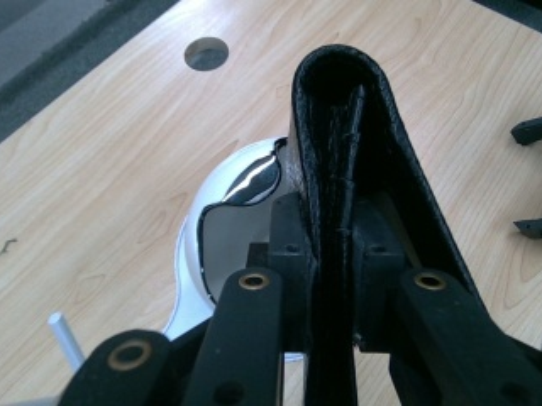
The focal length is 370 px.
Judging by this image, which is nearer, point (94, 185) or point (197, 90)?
point (94, 185)

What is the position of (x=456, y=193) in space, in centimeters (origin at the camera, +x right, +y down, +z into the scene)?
(16.8, -0.9, 32.7)

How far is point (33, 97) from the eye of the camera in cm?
118.2

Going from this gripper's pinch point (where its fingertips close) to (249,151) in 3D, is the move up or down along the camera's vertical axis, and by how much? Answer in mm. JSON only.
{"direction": "up", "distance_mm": 39}

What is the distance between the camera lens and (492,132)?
1.145 feet

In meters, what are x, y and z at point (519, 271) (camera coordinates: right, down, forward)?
(0.206, 0.057, 0.297)

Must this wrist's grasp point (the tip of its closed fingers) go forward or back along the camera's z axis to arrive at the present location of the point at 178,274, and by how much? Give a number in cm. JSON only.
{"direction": "forward", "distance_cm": 19.0}

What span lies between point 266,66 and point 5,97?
1.165 m

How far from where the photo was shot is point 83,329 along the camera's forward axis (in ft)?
0.991

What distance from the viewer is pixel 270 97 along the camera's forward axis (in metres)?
0.380

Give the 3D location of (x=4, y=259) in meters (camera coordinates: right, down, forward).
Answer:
(-0.235, 0.050, 0.330)

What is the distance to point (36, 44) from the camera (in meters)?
1.263

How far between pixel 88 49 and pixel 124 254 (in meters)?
1.182

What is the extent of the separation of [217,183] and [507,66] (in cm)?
35.1

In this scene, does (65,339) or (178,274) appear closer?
(65,339)

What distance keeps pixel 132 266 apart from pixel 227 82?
210 millimetres

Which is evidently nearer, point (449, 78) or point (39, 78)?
point (449, 78)

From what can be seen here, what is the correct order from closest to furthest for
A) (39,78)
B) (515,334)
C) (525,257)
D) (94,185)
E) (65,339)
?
(65,339) < (515,334) < (525,257) < (94,185) < (39,78)

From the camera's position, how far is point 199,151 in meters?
0.360

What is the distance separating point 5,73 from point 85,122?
3.701 ft

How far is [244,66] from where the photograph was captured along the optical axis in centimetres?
39.8

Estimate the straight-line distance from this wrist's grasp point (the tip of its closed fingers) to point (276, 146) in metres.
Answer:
0.118

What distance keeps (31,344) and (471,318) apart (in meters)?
0.343

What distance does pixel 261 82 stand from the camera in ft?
1.274

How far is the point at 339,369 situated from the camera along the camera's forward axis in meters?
0.084

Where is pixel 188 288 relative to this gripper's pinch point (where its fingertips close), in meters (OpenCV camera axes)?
(-0.079, 0.061, 0.183)

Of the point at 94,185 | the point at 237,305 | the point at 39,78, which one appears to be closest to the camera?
the point at 237,305
